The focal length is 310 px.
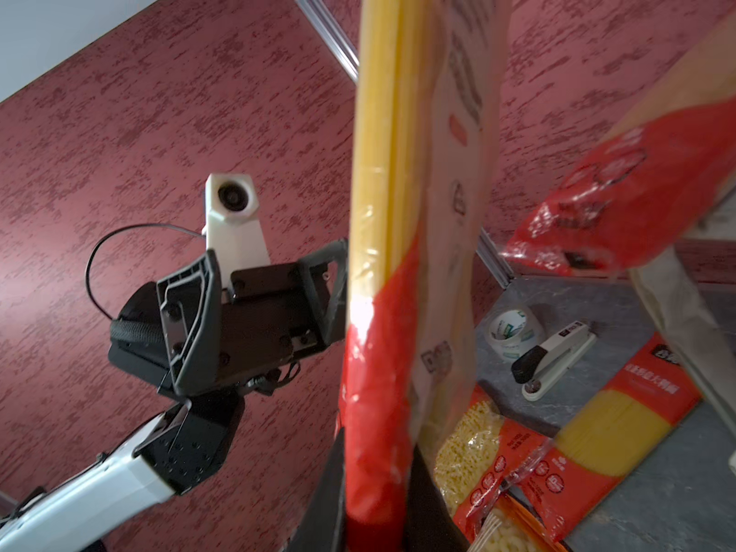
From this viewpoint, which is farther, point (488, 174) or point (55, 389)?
point (55, 389)

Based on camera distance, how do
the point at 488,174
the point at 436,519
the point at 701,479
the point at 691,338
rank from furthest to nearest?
1. the point at 701,479
2. the point at 691,338
3. the point at 488,174
4. the point at 436,519

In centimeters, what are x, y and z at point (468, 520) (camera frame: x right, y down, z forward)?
(13.6, 31.1, 42.9)

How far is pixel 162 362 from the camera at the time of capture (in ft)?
0.886

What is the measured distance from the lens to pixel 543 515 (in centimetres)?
38.9

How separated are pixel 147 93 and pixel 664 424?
3.087 ft

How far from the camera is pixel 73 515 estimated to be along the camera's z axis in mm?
280

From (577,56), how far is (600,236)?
0.392 metres

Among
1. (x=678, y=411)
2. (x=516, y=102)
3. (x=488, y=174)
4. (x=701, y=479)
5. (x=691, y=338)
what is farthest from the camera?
(x=516, y=102)

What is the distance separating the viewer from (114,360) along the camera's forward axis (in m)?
0.269

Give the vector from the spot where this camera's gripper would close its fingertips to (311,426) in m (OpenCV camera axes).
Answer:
(-0.128, 0.271, 0.619)

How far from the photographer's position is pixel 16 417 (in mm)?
547

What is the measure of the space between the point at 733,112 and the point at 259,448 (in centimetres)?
78.8

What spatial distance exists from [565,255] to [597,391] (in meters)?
0.432

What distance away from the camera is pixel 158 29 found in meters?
0.588

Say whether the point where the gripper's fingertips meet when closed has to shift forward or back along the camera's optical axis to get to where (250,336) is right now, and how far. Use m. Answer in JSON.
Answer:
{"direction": "forward", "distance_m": 0.114}

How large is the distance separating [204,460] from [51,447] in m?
0.530

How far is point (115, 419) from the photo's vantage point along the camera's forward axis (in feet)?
1.946

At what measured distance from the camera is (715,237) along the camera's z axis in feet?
0.445

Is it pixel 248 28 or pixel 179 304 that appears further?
pixel 248 28

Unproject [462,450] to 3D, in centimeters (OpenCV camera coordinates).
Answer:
(15.4, 26.5, 51.1)

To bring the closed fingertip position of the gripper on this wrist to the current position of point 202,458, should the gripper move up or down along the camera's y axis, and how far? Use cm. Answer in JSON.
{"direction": "down", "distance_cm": 10.1}

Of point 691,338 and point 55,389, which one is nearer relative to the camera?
point 691,338

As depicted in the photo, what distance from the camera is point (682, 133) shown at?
0.128 m

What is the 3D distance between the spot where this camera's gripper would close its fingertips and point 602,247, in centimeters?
12.2

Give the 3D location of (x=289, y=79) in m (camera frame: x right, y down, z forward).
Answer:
(-0.171, -0.403, 0.670)

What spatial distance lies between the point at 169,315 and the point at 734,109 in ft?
0.920
